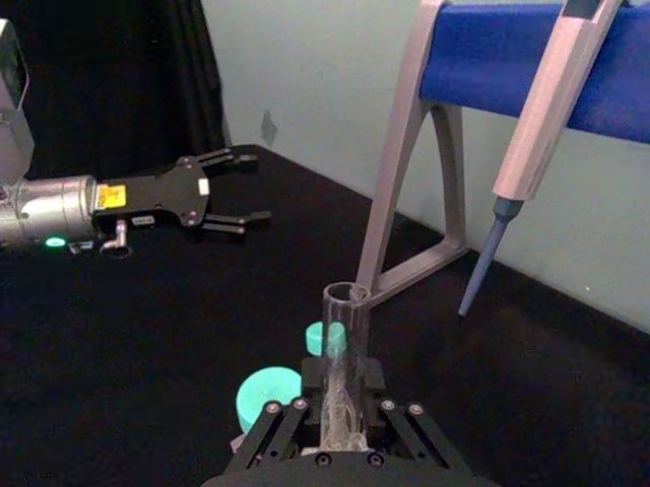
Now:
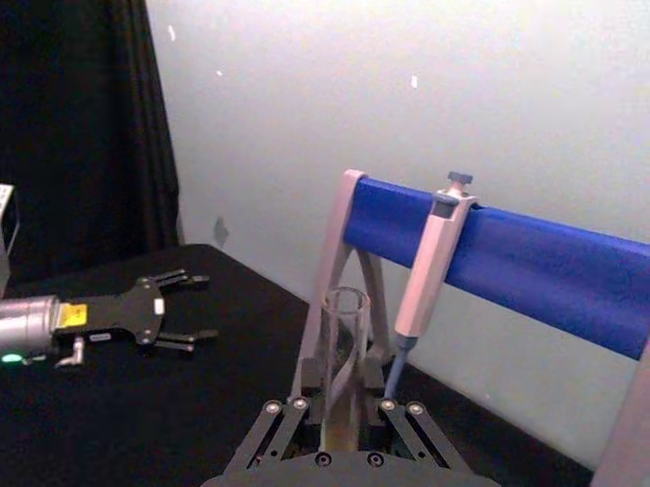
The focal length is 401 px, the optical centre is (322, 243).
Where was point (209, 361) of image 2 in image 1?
[264, 256]
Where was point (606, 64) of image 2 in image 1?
out of view
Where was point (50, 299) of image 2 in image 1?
[84, 179]
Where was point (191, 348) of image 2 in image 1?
[242, 230]
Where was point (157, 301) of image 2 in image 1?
[202, 182]
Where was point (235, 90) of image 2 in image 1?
out of view
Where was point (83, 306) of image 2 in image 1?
[122, 187]
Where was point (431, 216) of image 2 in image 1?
[560, 20]
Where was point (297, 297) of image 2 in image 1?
[355, 192]
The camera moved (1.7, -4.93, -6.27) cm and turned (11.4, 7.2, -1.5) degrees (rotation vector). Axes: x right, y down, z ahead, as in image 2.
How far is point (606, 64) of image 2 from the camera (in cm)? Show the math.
In image 1: out of view, so can't triangulate
Estimated depth: about 31.8 cm
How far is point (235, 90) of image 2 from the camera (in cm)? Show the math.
In image 1: out of view, so can't triangulate
Estimated depth: about 70.4 cm
